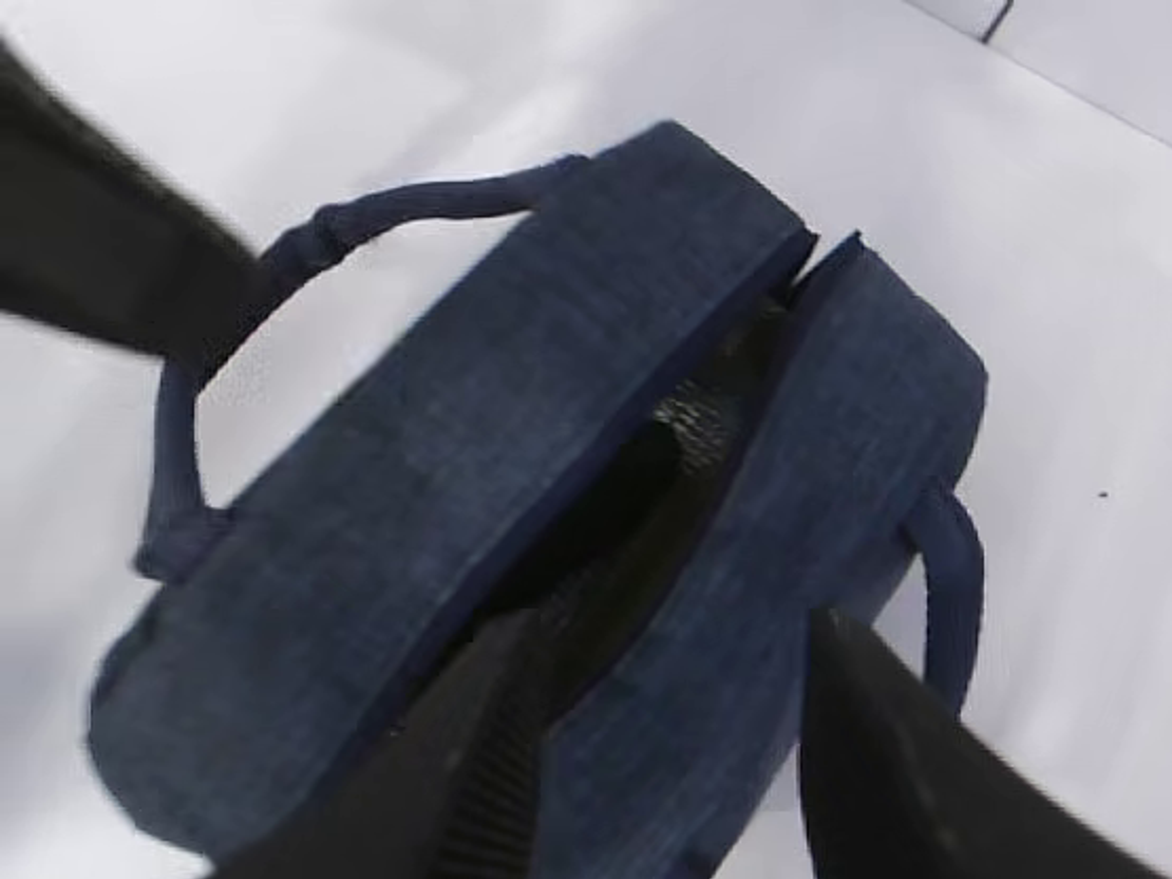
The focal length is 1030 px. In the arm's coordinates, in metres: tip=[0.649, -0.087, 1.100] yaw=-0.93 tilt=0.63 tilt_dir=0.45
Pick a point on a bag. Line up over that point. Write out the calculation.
Bag: at (733, 506)
Going straight down, the gripper lands at: (595, 678)
Gap right in the picture ≈ 0.033 m
Gap up in the picture ≈ 0.039 m
Picture right, in the arm's axes = (cos(yaw), sin(yaw)) = (cos(-0.93), sin(-0.93)) = (0.598, -0.802)
Picture up, in the arm's axes = (-sin(yaw), cos(yaw)) = (0.802, 0.598)
Move = gap right × picture right + gap up × picture up = 0.033 × (0.598, -0.802) + 0.039 × (0.802, 0.598) = (0.051, -0.003) m
Goal = tip + move = (0.649, -0.087) + (0.051, -0.003) = (0.700, -0.090) m
Distance to move = √(0.051² + (-0.003)²) = 0.051 m
Lined up before moving (within 0.02 m)? 0.051 ≥ 0.02, so no
